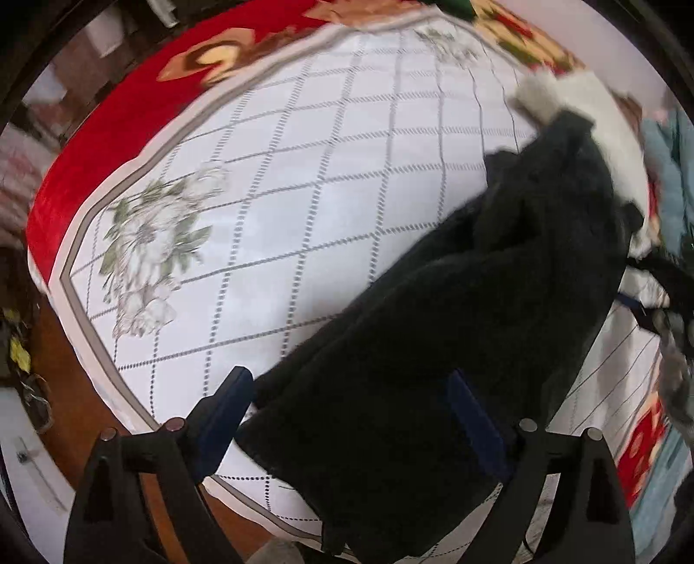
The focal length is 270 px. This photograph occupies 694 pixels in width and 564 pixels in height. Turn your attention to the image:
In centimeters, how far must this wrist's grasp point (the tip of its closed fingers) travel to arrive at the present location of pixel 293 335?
8.7

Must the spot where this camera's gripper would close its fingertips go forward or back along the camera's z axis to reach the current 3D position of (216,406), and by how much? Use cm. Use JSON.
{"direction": "back", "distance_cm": 5.3}

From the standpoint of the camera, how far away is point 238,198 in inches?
8.64

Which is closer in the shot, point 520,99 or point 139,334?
point 139,334

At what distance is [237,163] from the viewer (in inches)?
8.87

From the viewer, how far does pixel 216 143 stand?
0.742 feet

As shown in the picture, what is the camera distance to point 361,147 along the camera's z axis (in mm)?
242

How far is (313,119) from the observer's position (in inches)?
9.54

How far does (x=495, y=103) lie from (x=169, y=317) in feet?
1.60

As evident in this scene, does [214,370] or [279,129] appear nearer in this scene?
[214,370]

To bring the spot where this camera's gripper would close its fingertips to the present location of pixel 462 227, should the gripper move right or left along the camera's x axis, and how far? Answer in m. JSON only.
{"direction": "right", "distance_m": 0.095}

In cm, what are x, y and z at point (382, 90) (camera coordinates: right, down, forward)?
(3.9, -24.9, 25.7)

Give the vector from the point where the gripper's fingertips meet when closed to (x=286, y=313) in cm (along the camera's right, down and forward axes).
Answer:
(-5.0, -1.8, 7.6)

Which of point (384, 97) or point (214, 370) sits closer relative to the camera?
point (214, 370)

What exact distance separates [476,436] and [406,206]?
0.682 feet

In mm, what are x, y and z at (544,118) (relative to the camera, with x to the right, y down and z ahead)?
(287, -258, 250)

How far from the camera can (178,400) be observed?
0.601ft

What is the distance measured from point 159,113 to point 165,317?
0.27 meters

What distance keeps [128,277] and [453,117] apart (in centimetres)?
40.7

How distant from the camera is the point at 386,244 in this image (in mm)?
231

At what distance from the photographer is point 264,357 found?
19.9 centimetres

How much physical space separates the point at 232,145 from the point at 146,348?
8.54 inches

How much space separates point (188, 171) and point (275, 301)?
6.74 inches

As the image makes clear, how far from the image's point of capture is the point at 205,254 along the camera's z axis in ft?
0.68

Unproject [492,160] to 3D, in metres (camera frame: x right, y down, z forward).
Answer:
(0.161, -0.150, 0.244)
